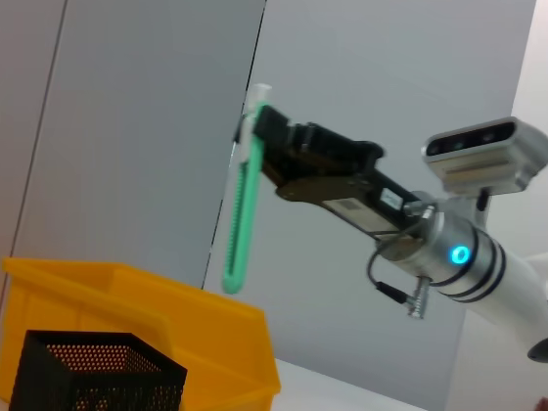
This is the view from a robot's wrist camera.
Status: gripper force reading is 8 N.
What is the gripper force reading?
The gripper force reading is 8 N.
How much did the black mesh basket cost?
Can't tell from the photo.
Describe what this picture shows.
A robot arm with a camera mounted on it holds up a long green and white object near a yellow bin and a black mesh basket, in front of grey panels.
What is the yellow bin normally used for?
It is normally used for holding or storing things.
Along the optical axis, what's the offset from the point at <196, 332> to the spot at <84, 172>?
Something like 3.4 inches.
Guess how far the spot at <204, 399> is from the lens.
The depth is 20.9 inches.
